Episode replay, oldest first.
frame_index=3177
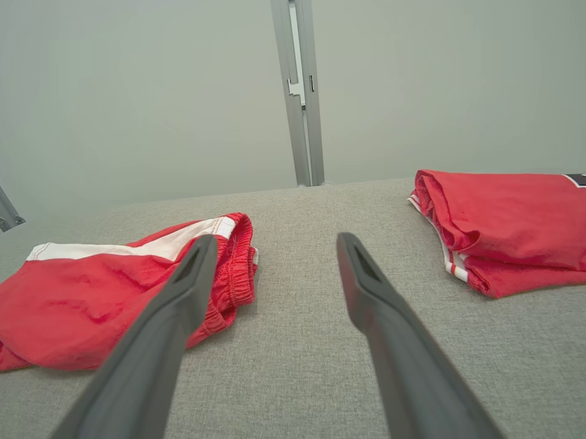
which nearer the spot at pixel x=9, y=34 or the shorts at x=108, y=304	the shorts at x=108, y=304
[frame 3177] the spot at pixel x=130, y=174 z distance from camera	84.0 cm
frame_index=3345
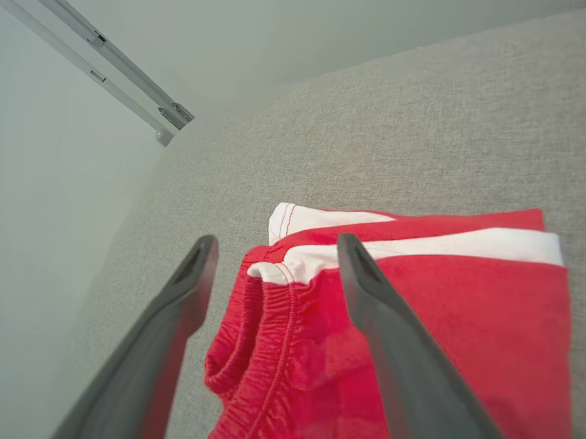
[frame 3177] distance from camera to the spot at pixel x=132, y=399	5.4 cm
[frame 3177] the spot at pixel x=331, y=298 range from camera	27.4 cm
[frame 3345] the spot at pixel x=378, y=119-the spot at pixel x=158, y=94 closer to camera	the spot at pixel x=378, y=119
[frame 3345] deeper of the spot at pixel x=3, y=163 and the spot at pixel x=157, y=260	the spot at pixel x=3, y=163
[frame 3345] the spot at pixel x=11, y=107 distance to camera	57.4 cm
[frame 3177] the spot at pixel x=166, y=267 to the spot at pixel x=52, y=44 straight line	77.5 cm
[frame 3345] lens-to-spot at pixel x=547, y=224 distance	16.1 cm
